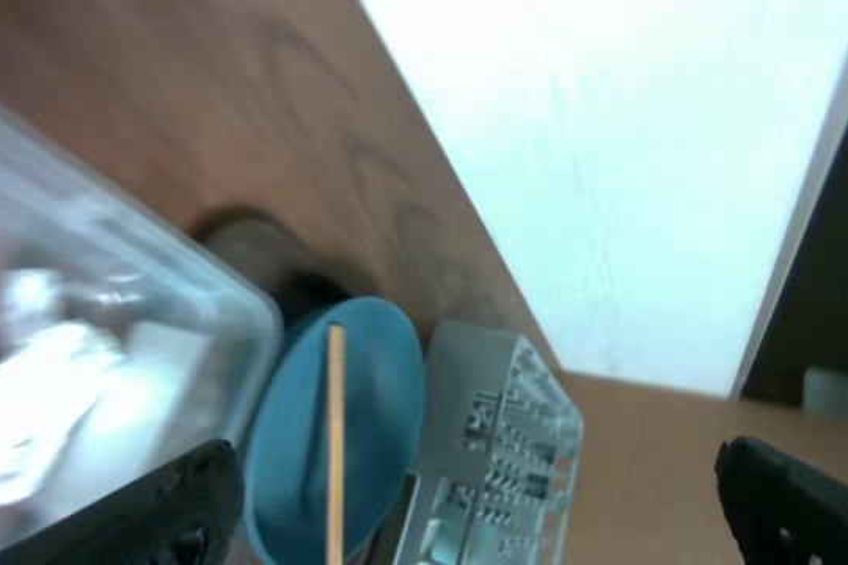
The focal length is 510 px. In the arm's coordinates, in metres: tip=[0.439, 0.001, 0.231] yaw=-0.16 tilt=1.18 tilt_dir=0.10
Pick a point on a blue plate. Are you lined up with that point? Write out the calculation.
Blue plate: at (383, 375)
Where the gripper would land if it went straight down: left of the image
Gap right in the image ≈ 0.285 m
Gap up in the image ≈ -0.128 m
Image right, in the arm's axes = (cos(yaw), sin(yaw)) = (cos(-0.16), sin(-0.16)) = (0.987, -0.159)
Image up, in the arm's axes = (-sin(yaw), cos(yaw)) = (0.159, 0.987)
Move = gap right × image right + gap up × image up = 0.285 × (0.987, -0.159) + (-0.128) × (0.159, 0.987) = (0.261, -0.172) m
Target = tip + move = (0.439, 0.001) + (0.261, -0.172) = (0.700, -0.171) m
Distance to move = √(0.261² + (-0.172)²) = 0.313 m
Lined up (within 0.02 m)? 0.313 ≥ 0.02, so no
